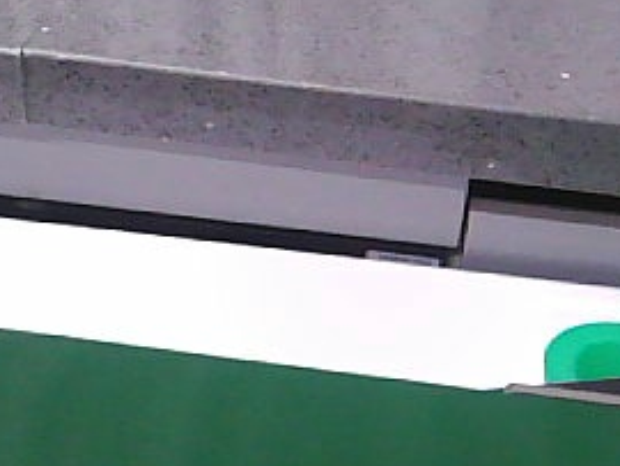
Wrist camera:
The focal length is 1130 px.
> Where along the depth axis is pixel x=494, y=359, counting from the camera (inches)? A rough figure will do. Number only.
21
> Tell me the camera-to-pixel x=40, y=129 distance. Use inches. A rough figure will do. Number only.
23
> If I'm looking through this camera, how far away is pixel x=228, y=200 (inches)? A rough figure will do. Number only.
23
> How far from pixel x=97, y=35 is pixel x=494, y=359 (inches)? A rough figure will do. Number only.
10
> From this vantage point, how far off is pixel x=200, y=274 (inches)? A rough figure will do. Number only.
22
